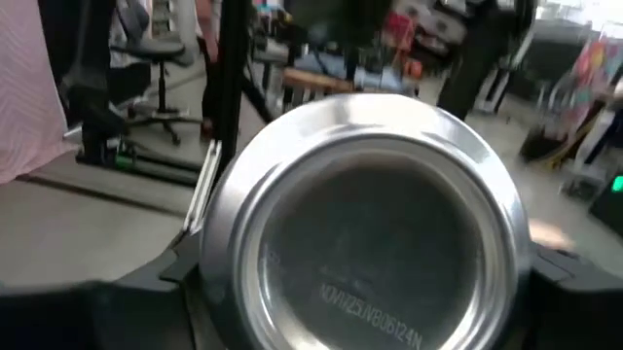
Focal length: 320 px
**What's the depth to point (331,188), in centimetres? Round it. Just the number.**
7

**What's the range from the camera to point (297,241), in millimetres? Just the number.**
70

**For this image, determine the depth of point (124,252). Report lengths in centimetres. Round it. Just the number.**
143

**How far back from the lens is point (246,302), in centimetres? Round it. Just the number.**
7

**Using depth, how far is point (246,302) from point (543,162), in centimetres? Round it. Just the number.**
440

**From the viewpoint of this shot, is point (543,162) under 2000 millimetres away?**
no

